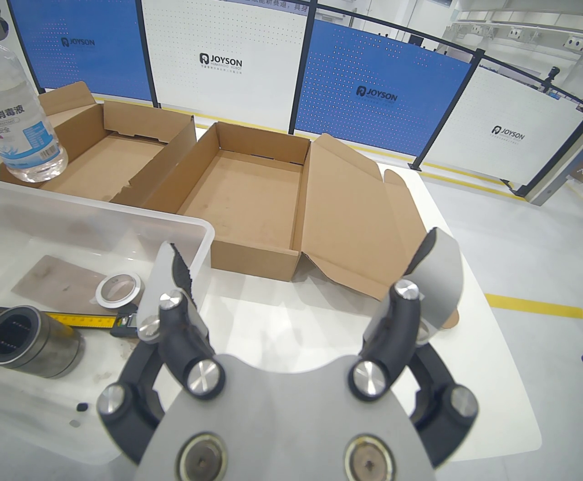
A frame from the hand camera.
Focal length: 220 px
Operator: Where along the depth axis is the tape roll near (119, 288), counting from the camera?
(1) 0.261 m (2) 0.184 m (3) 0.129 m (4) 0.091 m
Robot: 1
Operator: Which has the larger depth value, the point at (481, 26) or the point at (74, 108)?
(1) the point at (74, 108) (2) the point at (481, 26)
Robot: 2
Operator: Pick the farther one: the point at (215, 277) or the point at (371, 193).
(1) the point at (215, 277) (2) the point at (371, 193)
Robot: 2
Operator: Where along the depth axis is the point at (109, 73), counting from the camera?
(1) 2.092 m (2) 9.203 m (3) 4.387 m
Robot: 1
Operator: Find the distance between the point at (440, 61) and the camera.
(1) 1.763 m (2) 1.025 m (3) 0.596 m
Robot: 1
